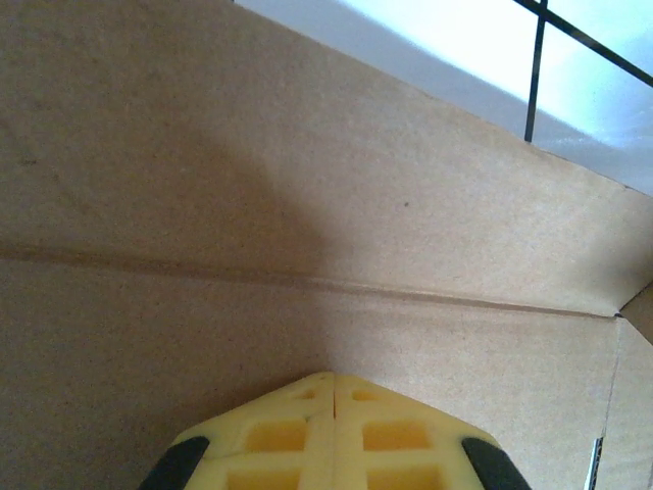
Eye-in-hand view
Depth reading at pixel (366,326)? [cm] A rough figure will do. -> 10 centimetres
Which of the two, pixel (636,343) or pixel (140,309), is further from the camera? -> pixel (636,343)
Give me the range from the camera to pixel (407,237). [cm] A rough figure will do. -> 11 centimetres
